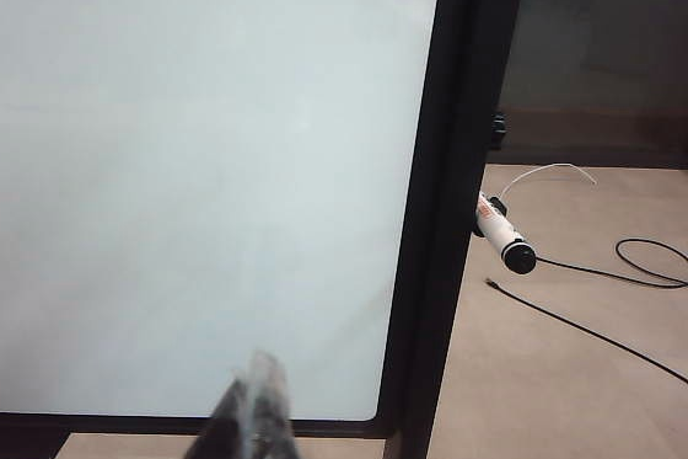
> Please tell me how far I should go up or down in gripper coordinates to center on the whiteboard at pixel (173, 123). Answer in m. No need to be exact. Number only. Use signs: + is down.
0.05
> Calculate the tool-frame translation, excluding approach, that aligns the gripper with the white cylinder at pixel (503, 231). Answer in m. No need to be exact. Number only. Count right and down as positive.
0.11, 0.10
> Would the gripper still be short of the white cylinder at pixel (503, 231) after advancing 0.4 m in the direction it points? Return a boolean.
False
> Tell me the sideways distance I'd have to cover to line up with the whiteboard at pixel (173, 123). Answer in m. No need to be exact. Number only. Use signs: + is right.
-0.06
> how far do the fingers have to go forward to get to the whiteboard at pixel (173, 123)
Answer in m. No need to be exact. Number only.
0.20
